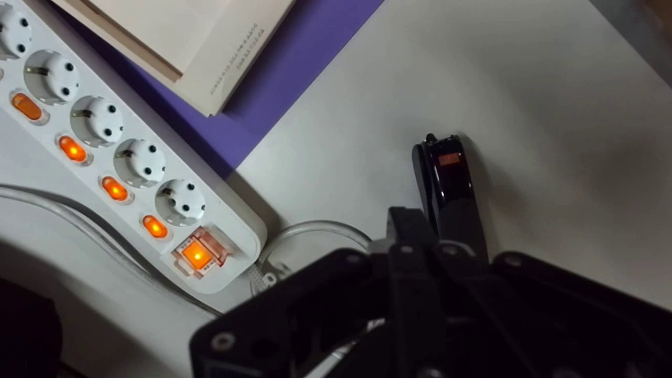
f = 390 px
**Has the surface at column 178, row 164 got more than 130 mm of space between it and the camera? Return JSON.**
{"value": true}

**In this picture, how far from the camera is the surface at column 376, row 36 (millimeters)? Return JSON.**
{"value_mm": 315}

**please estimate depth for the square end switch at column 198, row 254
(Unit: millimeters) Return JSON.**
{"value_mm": 315}

